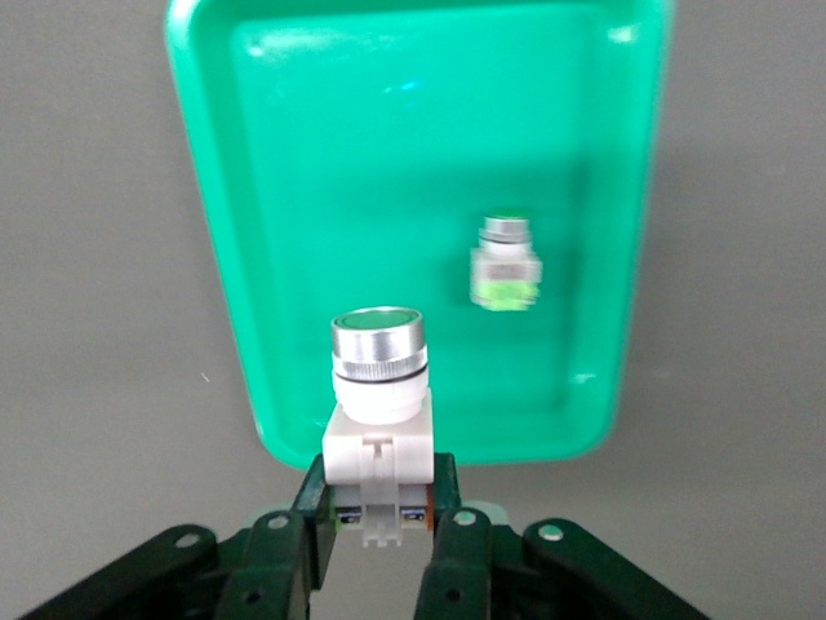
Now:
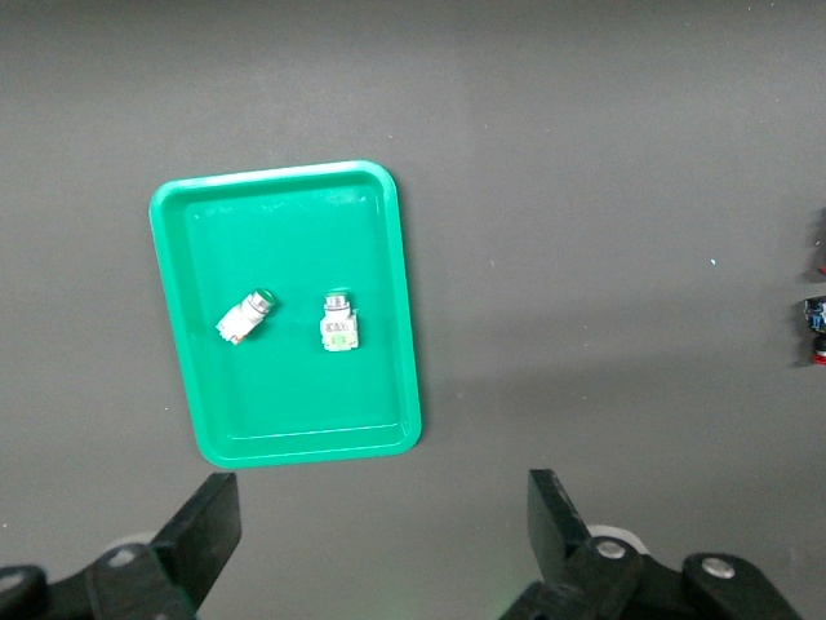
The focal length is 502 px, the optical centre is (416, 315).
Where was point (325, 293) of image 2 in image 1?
[487, 211]
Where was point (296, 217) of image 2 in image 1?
[446, 62]
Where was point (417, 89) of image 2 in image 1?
out of view
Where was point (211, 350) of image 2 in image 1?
[278, 296]
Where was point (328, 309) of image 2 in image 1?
[490, 239]
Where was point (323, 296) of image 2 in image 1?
[480, 215]
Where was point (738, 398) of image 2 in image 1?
out of view
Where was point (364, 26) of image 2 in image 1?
out of view
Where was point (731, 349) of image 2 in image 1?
out of view
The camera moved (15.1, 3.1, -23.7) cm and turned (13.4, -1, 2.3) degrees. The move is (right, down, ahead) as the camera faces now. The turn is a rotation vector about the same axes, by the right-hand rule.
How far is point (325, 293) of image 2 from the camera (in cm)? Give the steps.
Match in image 1: (487, 211)
Lens distortion: small
With the camera's turn undone = (487, 211) rotated by (-13.4, 1, -2.3) degrees = (493, 327)
Shift in x = 493 - 325 = 168 px
Pixels from centre = 493 - 416 = 77 px
Depth = (focal length · move right - pixels from centre · move ahead) / shift = (502 · 15.1 - 77 · (-23.7)) / 168 = (7580.2 - (-1824.9)) / 168 = 9405.1 / 168 = 56.0 cm
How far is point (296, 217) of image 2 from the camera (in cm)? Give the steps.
Match in image 1: (446, 62)
Lens distortion: small
With the camera's turn undone = (446, 62) rotated by (-13.4, 1, -2.3) degrees = (445, 195)
Shift in x = 445 - 296 = 149 px
Pixels from centre = 445 - 416 = 29 px
Depth = (focal length · move right - pixels from centre · move ahead) / shift = (502 · 15.1 - 29 · (-23.7)) / 149 = (7580.2 - (-687.3)) / 149 = 8267.5 / 149 = 55.5 cm
